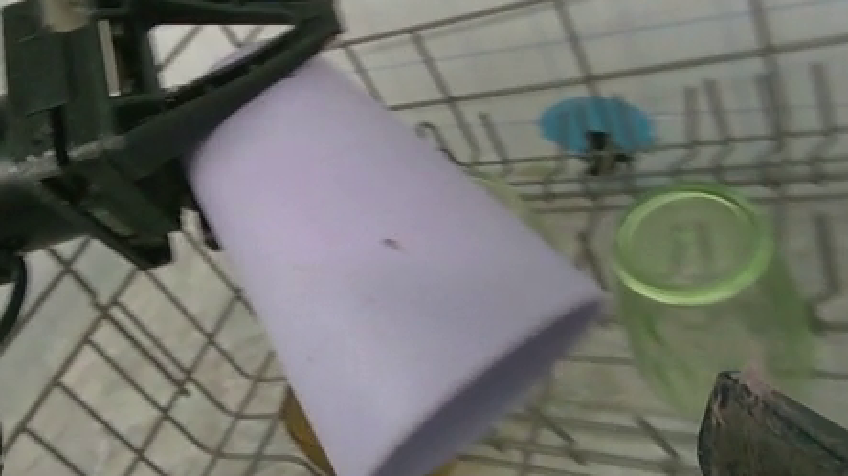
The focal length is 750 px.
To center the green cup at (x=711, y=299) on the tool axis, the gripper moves 14.7 cm to the right and 11.4 cm down.
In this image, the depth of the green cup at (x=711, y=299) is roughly 29.8 cm.
